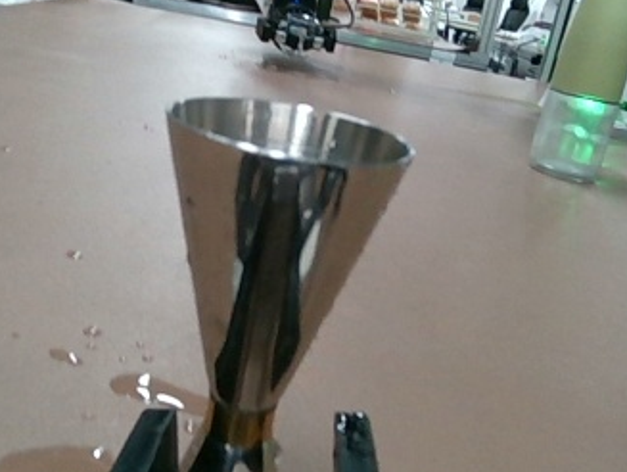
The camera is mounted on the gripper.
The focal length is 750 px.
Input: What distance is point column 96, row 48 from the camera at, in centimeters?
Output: around 99.5 centimeters
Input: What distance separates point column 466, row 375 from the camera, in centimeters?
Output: around 31.4 centimeters
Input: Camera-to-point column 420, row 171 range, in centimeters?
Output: around 66.3 centimeters
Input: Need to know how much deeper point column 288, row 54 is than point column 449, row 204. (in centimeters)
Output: around 79.2 centimeters
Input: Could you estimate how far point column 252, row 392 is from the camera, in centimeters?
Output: around 14.4 centimeters
